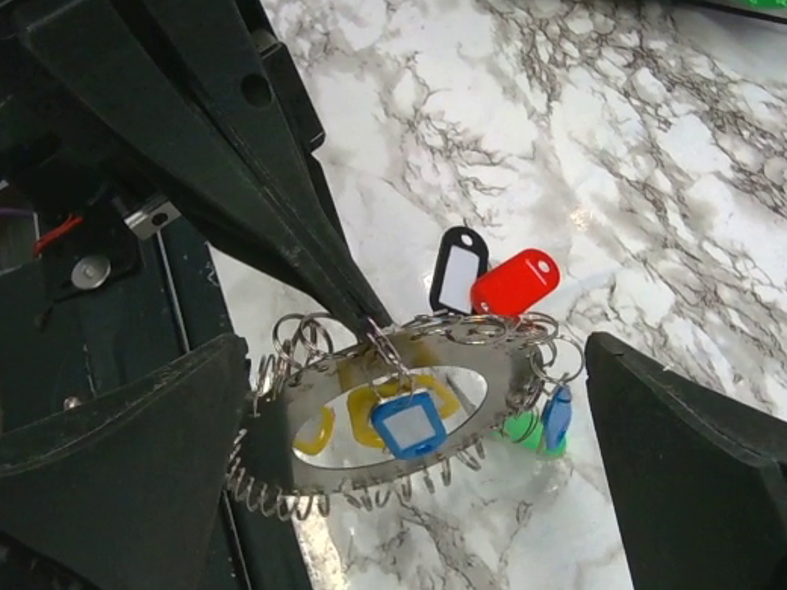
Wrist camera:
Left or right of the claw is the red tag at (x=509, y=289)? right
How much reach is still needed along the approach axis to get level with the red tag at (x=509, y=289) (cm)? 7.0
